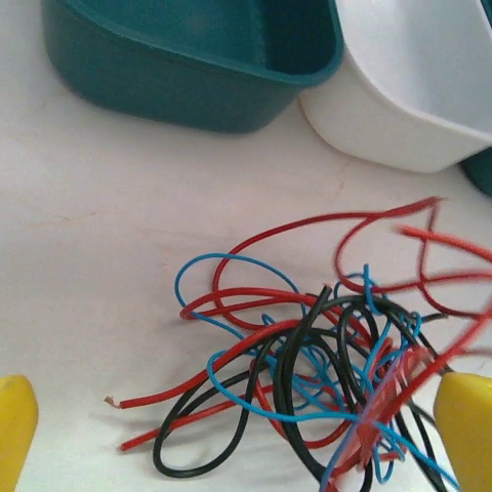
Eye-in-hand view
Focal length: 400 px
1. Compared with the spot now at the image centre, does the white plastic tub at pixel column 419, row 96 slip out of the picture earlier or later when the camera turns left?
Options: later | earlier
earlier
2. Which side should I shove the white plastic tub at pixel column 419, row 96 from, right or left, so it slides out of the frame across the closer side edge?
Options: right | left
left
